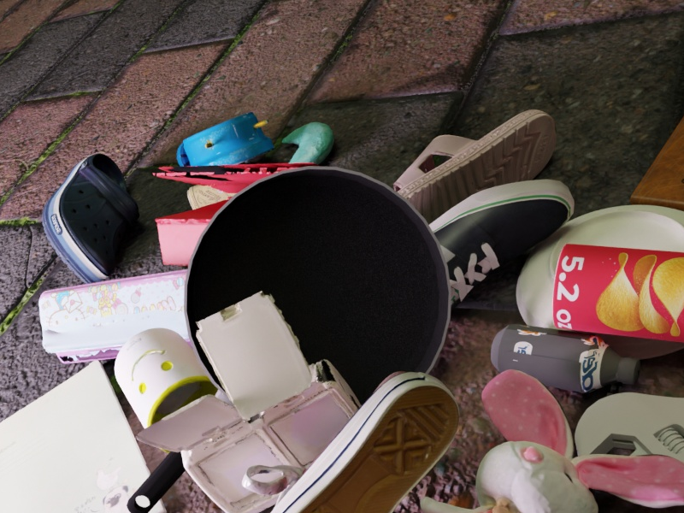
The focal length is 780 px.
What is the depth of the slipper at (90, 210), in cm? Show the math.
Edges: (122, 174), (59, 256)
True span across the line of sight ≈ 13.9 cm
Span in pixels = √((122 - 59)² + (256 - 174)²) = 103 px
Depth = focal length · true span / span in pixels = 780 · 13.9 / 103 = 105.3 cm
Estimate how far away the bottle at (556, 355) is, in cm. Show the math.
Edges: (490, 349), (638, 372)
True span across the line of sight ≈ 11.9 cm
Span in pixels = √((638 - 490)² + (372 - 349)²) = 150 px
Depth = focal length · true span / span in pixels = 780 · 11.9 / 150 = 61.9 cm
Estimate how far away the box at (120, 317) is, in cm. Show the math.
Edges: (41, 328), (184, 309)
True span across the line of sight ≈ 15.8 cm
Span in pixels = √((184 - 41)² + (328 - 309)²) = 144 px
Depth = focal length · true span / span in pixels = 780 · 15.8 / 144 = 85.6 cm
